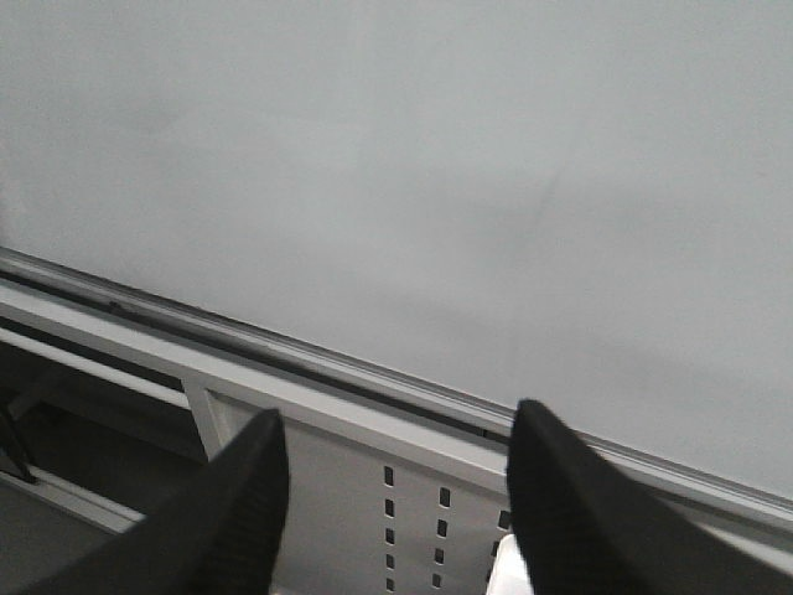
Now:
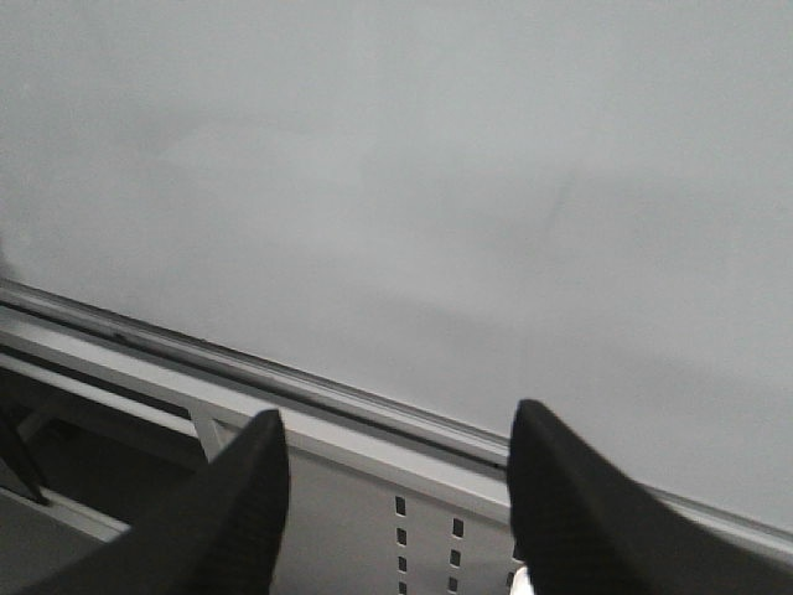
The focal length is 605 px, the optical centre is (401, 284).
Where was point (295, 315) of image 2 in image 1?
[290, 282]
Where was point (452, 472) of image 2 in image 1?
[441, 440]
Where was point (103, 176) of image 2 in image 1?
[102, 141]
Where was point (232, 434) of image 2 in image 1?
[224, 406]
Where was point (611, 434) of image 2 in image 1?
[596, 398]
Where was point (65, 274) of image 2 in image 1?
[60, 242]
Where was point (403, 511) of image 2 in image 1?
[391, 481]
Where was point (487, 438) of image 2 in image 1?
[476, 404]
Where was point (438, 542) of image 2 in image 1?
[425, 512]
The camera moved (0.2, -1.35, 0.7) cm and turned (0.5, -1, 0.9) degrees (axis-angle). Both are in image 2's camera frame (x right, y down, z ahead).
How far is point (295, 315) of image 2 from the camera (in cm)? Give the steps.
In image 1: (290, 282)
Lens distortion: small
With the camera's turn undone = (290, 282) rotated by (-0.5, 1, -0.9) degrees = (301, 289)
Shift in y = 289 - 315 = -26 px
Pixels from centre = 289 - 284 = 5 px
Depth = (focal length × move down - pixels from centre × move ahead) / shift = (605 × (-1.35) - 5 × 0.7) / (-26) = (-816.75 - 3.5) / (-26) = -820.25 / (-26) = 31.5 cm
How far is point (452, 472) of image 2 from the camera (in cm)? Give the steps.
In image 1: (441, 440)
Lens distortion: small
With the camera's turn undone = (441, 440) rotated by (-0.5, 1, -0.9) degrees = (454, 445)
Shift in y = 445 - 472 = -27 px
Pixels from centre = 445 - 284 = 161 px
Depth = (focal length × move down - pixels from centre × move ahead) / shift = (605 × (-1.35) - 161 × 0.7) / (-27) = (-816.75 - 112.7) / (-27) = -929.45 / (-27) = 34.4 cm
